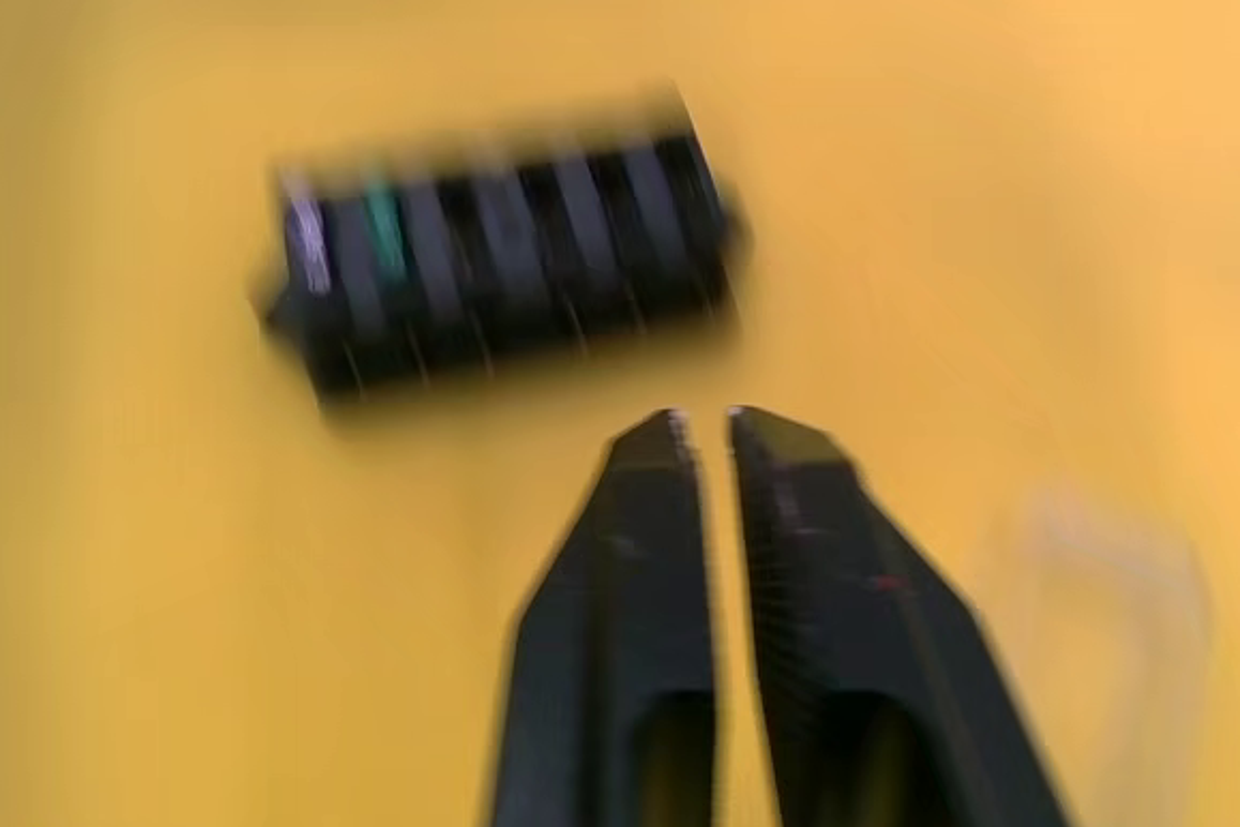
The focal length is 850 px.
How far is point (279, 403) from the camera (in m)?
0.166
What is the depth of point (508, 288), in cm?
16.1
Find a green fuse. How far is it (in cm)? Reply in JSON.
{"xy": [384, 219], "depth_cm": 16.2}
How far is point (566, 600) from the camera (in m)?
0.069
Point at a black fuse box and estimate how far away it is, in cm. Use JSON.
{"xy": [478, 260], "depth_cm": 16.3}
